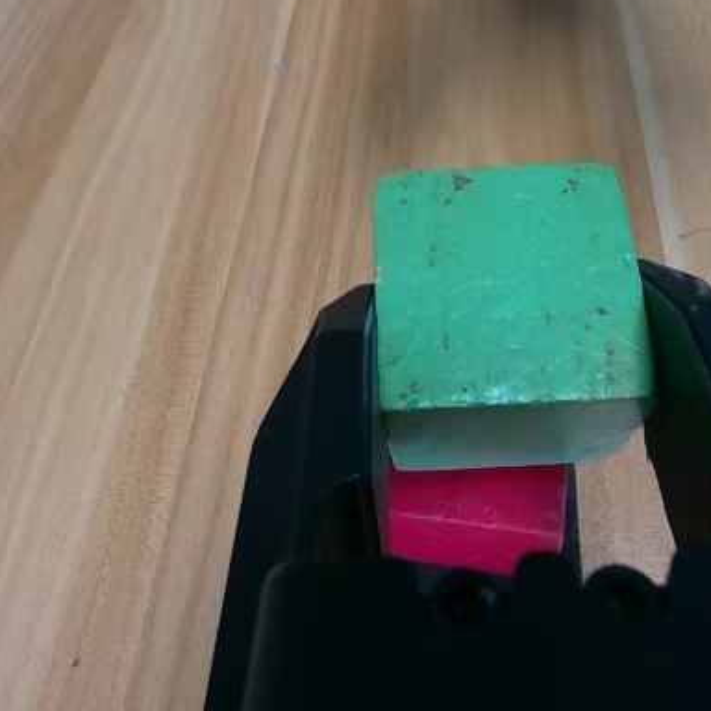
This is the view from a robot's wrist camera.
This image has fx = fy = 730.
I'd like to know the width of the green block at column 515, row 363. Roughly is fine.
4 cm

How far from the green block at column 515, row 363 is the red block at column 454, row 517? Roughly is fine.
5 cm

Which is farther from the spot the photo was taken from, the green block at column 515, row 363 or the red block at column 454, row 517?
The red block

